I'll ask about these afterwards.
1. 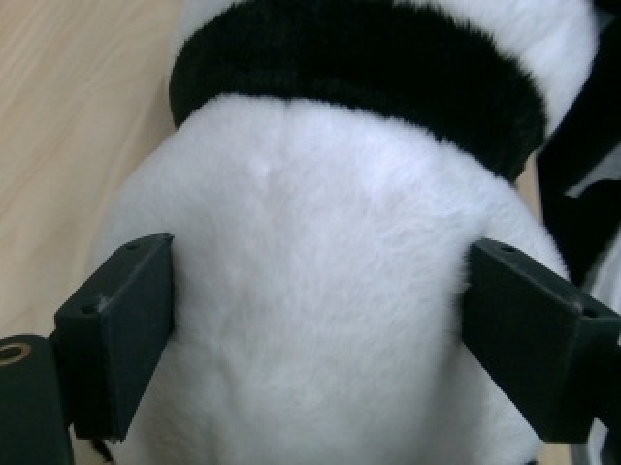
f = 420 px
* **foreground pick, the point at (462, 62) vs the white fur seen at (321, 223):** The white fur seen at (321, 223)
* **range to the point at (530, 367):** 8 cm
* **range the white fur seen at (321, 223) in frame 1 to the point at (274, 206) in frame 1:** 1 cm
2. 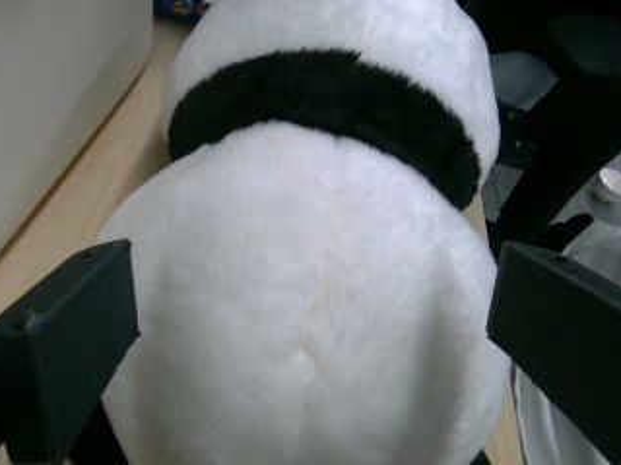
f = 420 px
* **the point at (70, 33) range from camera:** 18 cm
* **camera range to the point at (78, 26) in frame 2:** 18 cm
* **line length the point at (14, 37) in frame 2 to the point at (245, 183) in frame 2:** 11 cm
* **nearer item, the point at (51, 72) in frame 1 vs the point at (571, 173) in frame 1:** The point at (51, 72) in frame 1
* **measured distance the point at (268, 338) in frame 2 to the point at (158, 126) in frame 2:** 20 cm
